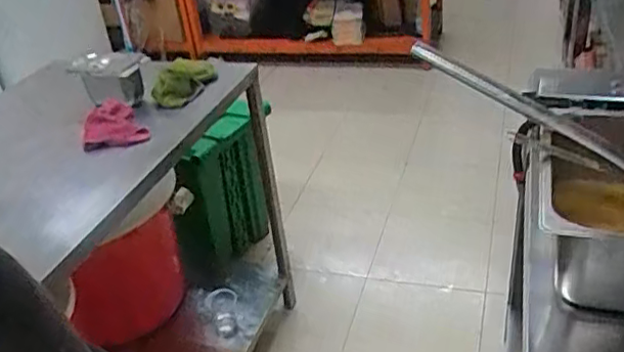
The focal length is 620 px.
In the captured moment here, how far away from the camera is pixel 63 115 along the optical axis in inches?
66.49

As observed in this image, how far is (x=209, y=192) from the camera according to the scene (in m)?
2.088

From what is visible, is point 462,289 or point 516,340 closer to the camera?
point 516,340

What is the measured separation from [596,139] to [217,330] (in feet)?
4.021

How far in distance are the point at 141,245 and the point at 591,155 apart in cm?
111.7

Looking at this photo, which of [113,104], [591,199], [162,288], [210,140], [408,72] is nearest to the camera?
[591,199]

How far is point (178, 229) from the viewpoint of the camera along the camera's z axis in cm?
182.5

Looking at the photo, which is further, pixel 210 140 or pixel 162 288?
pixel 210 140

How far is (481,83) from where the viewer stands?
965 millimetres

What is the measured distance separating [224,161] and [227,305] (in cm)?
50.6

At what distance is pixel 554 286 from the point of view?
2.694 ft

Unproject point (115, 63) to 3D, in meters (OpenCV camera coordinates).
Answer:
(-0.446, -0.254, 1.415)

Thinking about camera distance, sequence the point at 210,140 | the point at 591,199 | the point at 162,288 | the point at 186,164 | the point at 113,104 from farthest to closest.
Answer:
the point at 210,140 > the point at 186,164 > the point at 162,288 > the point at 113,104 > the point at 591,199

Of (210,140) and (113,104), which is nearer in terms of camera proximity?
(113,104)

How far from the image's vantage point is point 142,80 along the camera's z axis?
1.478 m

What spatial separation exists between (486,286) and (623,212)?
3.350 ft

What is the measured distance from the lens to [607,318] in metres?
0.804

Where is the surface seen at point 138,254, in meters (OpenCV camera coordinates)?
(-0.441, 0.199, 1.591)

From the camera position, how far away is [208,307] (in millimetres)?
1805

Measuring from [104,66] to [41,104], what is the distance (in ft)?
1.398

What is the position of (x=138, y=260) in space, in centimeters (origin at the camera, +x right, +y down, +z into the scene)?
(-44.1, 21.5, 159.0)

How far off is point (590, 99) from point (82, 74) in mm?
1099

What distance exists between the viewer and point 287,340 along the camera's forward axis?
192.7 cm
